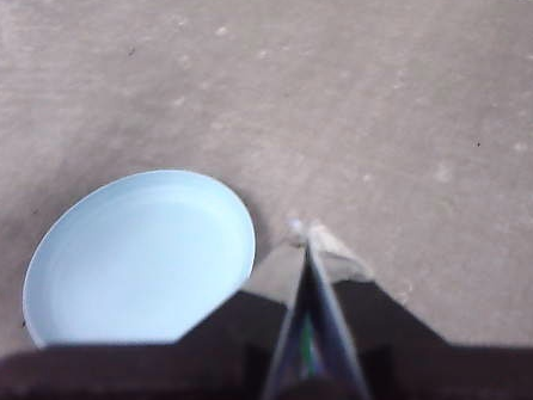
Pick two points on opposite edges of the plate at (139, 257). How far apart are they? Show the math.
Real size ≈ 19.9 cm
Edge pixels: (29, 260), (254, 253)
Apparent size = √((254 − 29)² + (260 − 253)²) = 225 px
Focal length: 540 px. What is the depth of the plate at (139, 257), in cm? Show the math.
Distance = focal length × real size ÷ apparent size = 540 × 19.9 ÷ 225 = 47.8 cm
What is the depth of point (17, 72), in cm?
70.4
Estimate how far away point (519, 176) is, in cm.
52.4
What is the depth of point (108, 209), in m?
0.528
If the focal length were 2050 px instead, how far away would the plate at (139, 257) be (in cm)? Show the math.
Distance = focal length × real size ÷ apparent size = 2050 × 19.9 ÷ 225 = 181.3 cm
